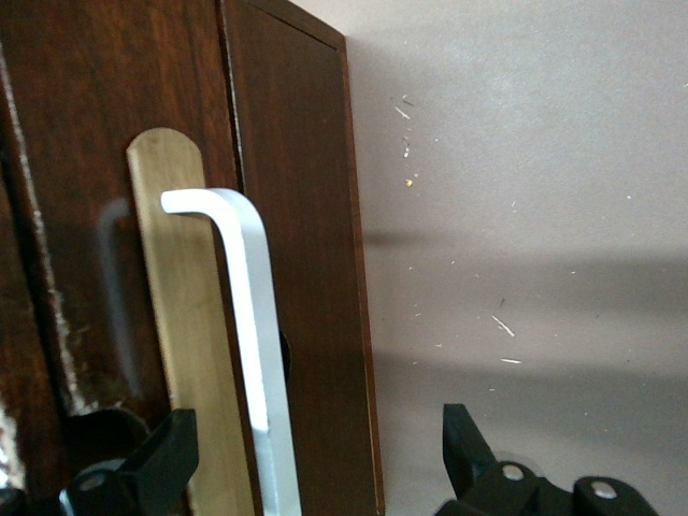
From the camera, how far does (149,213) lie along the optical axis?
5.25 inches

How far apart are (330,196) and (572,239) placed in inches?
5.32

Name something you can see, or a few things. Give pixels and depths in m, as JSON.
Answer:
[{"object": "white handle", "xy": [253, 334], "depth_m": 0.133}]

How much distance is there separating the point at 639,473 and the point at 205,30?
1.014 feet

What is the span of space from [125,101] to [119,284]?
56 mm

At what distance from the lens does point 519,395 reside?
254 millimetres

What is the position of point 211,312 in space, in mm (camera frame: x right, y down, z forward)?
(-51, 18, 155)

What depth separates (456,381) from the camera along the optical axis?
0.888ft

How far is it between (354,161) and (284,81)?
0.080m

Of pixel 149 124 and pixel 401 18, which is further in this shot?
pixel 401 18

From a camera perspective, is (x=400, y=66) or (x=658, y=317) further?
(x=400, y=66)

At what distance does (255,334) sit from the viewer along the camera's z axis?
133 mm

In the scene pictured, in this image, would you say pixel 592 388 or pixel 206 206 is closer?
pixel 206 206

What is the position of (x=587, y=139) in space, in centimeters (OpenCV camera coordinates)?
(12.3, -6.3, 21.1)

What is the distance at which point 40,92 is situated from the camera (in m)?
0.107

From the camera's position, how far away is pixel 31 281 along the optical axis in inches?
4.20

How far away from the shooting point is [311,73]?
223mm

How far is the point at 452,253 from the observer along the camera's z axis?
0.255m
